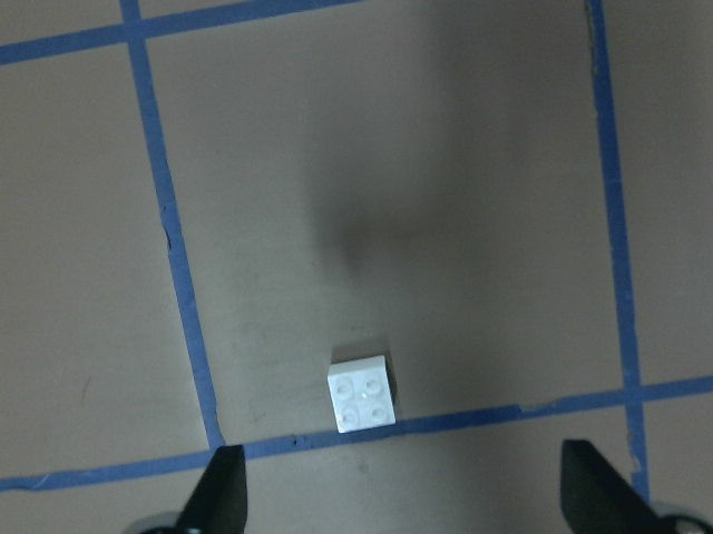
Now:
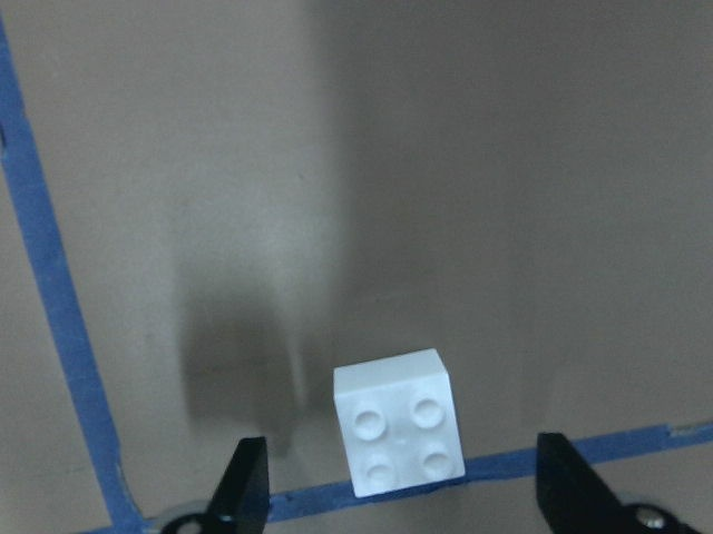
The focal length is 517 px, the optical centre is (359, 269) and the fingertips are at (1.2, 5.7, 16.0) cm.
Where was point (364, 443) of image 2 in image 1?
[342, 402]
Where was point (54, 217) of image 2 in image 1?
[191, 283]
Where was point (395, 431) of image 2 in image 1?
[357, 396]
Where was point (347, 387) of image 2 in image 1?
[334, 373]
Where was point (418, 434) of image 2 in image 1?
[369, 398]
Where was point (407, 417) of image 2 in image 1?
[363, 389]
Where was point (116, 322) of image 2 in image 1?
[218, 336]
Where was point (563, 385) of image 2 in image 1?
[457, 379]
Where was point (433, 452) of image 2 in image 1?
[377, 408]
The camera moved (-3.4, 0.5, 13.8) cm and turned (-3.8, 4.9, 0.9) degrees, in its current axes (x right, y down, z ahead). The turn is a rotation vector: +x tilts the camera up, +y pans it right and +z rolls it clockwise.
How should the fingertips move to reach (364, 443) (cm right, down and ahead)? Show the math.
In image 1: (342, 402)
Lens distortion: small
With the camera's turn undone = (342, 402) rotated by (3.8, -4.9, -0.9) degrees = (300, 367)
Shift in y = 367 - 443 = -76 px
Pixels from centre = 367 - 269 = 98 px
Depth = (focal length * move down - pixels from centre * move ahead) / shift = (517 * 0.5 - 98 * 13.8) / (-76) = (258.5 - 1352.4) / (-76) = -1093.9 / (-76) = 14.4 cm
Right of the camera = (x - centre x) * depth / focal length = (364 - 359) * 14.4 / 517 = 0.1 cm
Down from the camera = (y - centre y) * depth / focal length = (443 - 269) * 14.4 / 517 = 4.8 cm
Offset = (right, down, depth) - fingertips = (0.1, 4.8, 14.4) - (1.2, 5.7, 16.0) = (-1.1, -0.9, -1.6) cm
Between the fingers? maybe
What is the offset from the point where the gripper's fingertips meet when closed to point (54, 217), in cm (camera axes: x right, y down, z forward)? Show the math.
In image 1: (191, 283)
Lens distortion: small
With the camera's turn undone = (191, 283) rotated by (3.8, -4.9, -0.9) degrees = (141, 252)
Shift in x = 141 - 54 = 87 px
Pixels from centre = 141 - 359 = -218 px
Depth = (focal length * move right - pixels from centre * move ahead) / shift = (517 * (-3.4) - (-218) * 13.8) / 87 = (-1757.8 - (-3008.4)) / 87 = 1250.6 / 87 = 14.4 cm
Right of the camera = (x - centre x) * depth / focal length = (54 - 359) * 14.4 / 517 = -8.5 cm
Down from the camera = (y - centre y) * depth / focal length = (217 - 269) * 14.4 / 517 = -1.4 cm
Offset = (right, down, depth) - fingertips = (-8.5, -1.4, 14.4) - (1.2, 5.7, 16.0) = (-9.7, -7.1, -1.6) cm
Between the fingers? no
